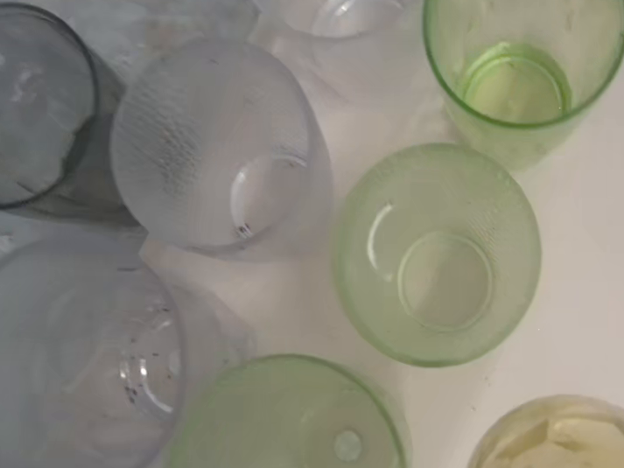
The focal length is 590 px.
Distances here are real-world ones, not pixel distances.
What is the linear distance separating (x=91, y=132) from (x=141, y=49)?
110mm

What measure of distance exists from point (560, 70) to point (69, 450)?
0.25 meters

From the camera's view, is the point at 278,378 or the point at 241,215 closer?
the point at 278,378

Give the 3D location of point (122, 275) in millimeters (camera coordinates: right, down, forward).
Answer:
(-60, 15, 220)

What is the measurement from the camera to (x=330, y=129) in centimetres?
30.7

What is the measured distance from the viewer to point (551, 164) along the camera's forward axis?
0.27 metres

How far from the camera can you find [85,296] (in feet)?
0.73

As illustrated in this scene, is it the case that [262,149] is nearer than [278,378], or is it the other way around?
[278,378]

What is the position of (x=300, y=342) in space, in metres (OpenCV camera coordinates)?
(-0.004, 0.050, 0.292)

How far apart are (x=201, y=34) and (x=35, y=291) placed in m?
0.16

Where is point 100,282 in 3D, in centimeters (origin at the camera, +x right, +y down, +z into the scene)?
(-6.8, 1.7, 22.2)

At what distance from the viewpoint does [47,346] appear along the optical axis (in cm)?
22.4

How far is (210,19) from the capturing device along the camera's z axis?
33.9cm

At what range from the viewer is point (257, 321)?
0.30m

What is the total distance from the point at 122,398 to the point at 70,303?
0.04 m

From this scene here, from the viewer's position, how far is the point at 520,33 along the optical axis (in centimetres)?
27.6

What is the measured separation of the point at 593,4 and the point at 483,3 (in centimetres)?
4.7

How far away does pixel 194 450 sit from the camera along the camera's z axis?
0.19m

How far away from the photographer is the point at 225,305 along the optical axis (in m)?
0.31

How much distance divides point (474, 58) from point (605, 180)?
3.26 inches
